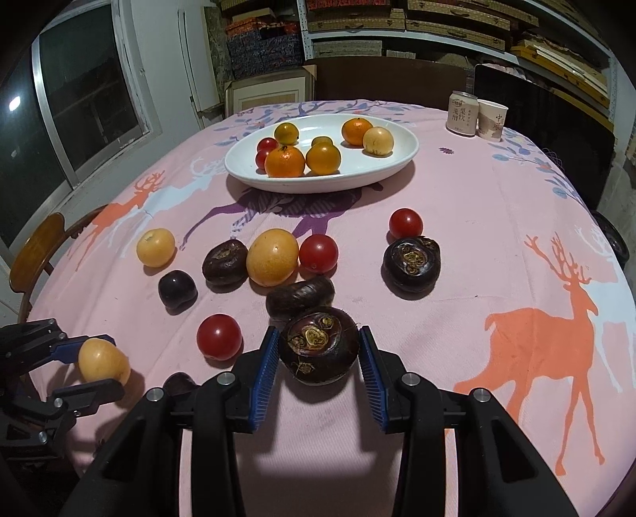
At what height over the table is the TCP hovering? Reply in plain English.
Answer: To bring its tips level with the table, the hand must descend 0.021 meters.
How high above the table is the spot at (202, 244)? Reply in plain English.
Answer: Measured up from the table, the spot at (202, 244) is at 0.000 meters.
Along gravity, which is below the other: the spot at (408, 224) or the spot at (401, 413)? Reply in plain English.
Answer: Of the spot at (408, 224) and the spot at (401, 413), the spot at (408, 224) is lower.
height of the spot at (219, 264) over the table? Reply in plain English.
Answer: Measured up from the table, the spot at (219, 264) is at 0.020 meters.
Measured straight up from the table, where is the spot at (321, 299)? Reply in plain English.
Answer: Measured up from the table, the spot at (321, 299) is at 0.025 meters.
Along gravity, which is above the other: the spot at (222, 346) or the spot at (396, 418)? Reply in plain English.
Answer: Of the spot at (222, 346) and the spot at (396, 418), the spot at (396, 418) is higher.
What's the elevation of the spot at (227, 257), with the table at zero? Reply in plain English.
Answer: Measured up from the table, the spot at (227, 257) is at 0.020 meters.
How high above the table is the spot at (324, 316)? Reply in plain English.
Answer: Relative to the table, the height of the spot at (324, 316) is 0.039 meters.
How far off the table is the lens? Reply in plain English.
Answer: The camera is 0.143 meters above the table.
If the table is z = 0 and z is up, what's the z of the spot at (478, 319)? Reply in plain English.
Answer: Measured up from the table, the spot at (478, 319) is at 0.000 meters.
